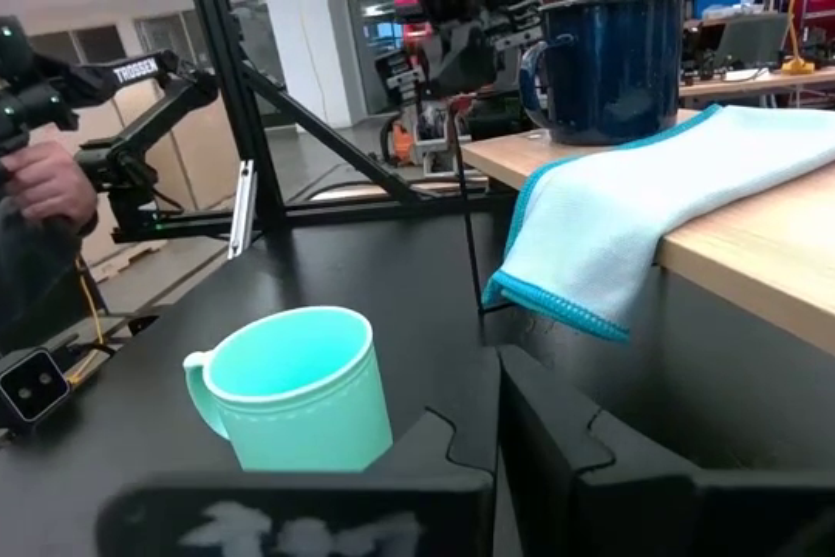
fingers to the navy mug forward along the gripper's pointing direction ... 0.24 m
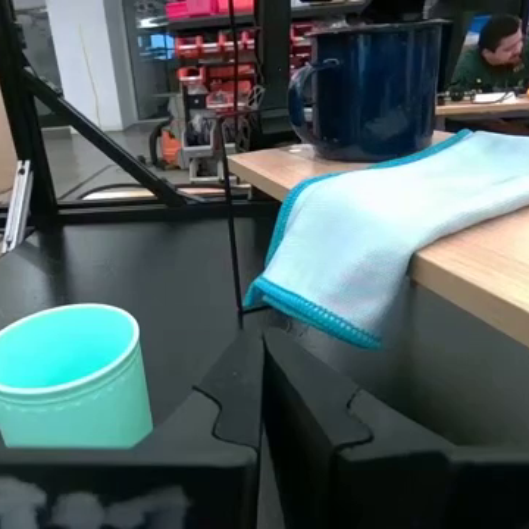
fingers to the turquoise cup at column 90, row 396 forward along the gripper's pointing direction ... 0.10 m
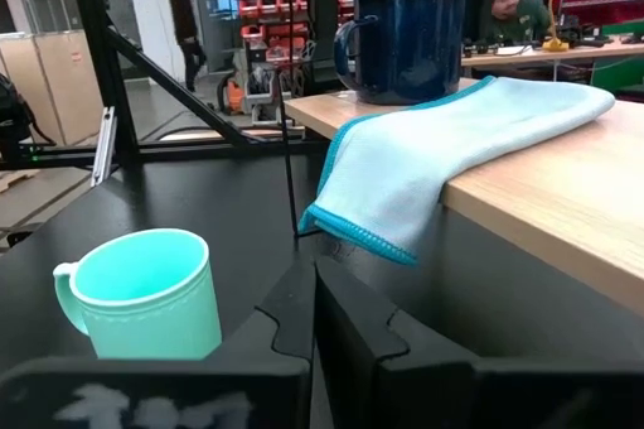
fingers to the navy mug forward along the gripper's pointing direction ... 0.24 m
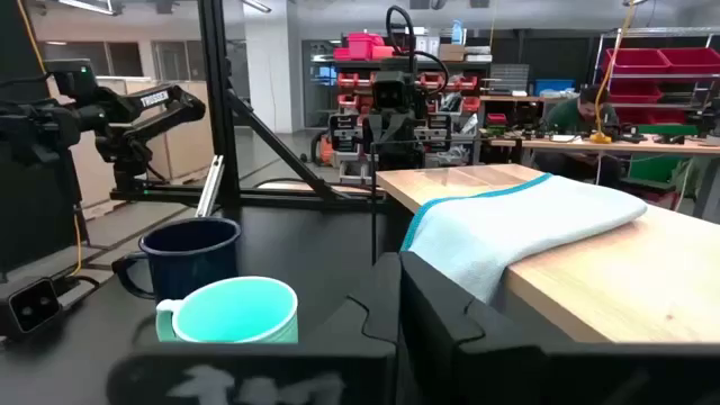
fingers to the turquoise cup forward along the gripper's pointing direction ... 0.15 m
